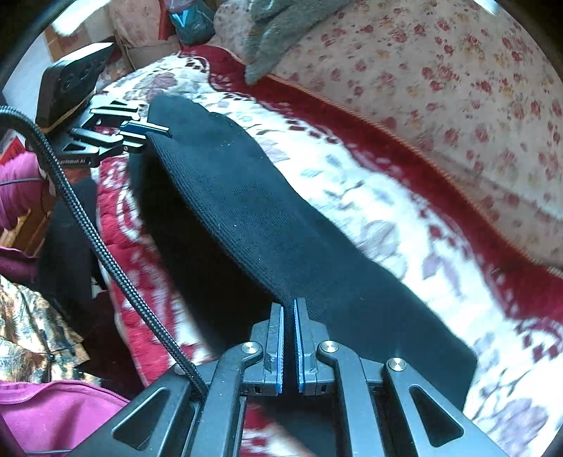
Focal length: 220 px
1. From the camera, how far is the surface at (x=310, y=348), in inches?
3.0
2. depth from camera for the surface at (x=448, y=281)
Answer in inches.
7.4
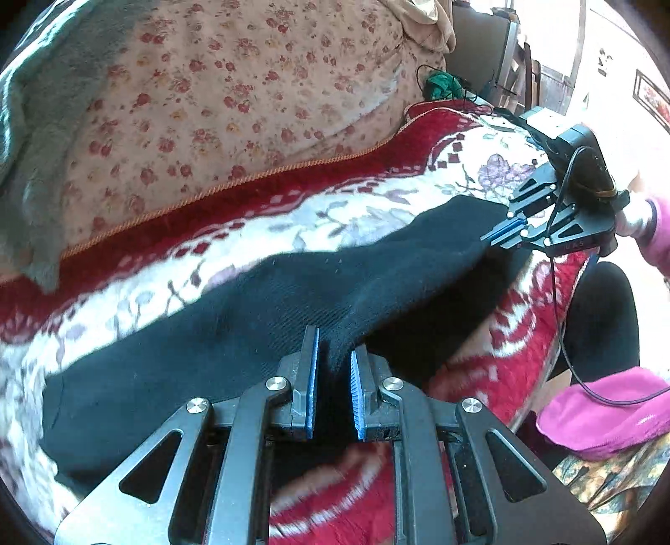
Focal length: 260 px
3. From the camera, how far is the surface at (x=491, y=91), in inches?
24.3
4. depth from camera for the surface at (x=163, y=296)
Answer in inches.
9.5
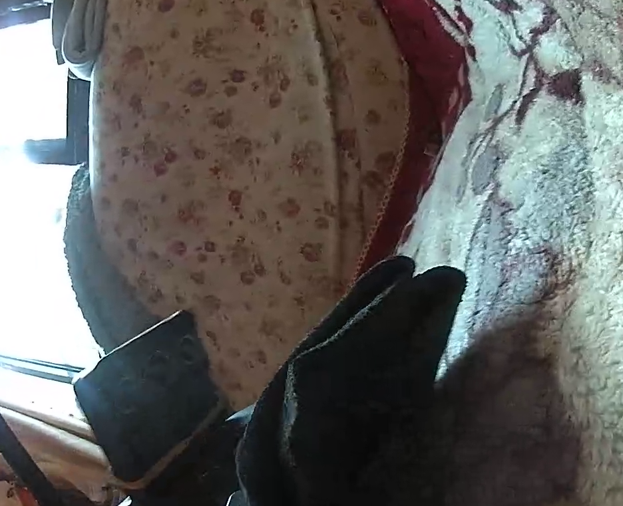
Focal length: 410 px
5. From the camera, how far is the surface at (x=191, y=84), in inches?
21.1
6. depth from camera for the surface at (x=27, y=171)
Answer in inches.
47.3
